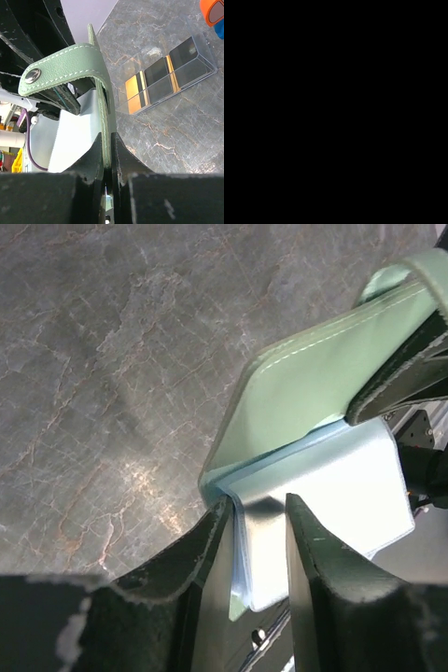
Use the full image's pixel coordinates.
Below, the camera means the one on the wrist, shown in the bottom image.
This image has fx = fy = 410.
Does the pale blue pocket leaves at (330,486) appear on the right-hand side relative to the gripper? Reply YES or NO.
YES.

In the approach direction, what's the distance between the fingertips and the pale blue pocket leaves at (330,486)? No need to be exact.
0.01 m.

